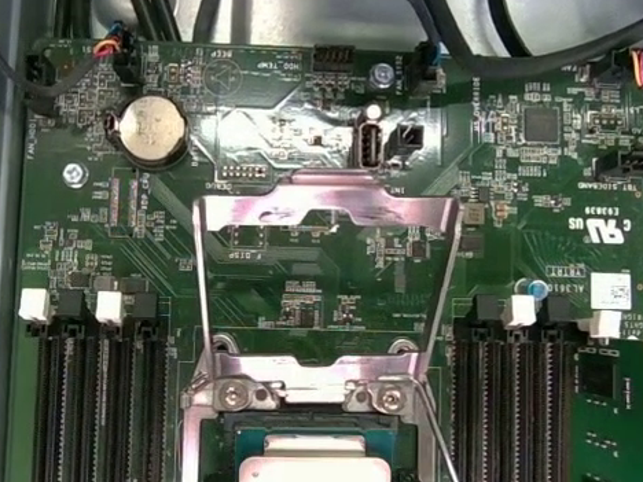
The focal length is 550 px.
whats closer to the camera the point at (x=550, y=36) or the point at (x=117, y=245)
the point at (x=117, y=245)
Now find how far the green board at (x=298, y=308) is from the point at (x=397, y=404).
~4.1 cm
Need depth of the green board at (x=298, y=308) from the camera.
~16.6 cm
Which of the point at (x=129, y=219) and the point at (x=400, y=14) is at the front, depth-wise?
the point at (x=129, y=219)
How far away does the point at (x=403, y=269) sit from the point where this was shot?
~17.1 cm
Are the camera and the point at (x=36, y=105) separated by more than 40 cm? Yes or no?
no
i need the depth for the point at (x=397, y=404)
~15.9 cm
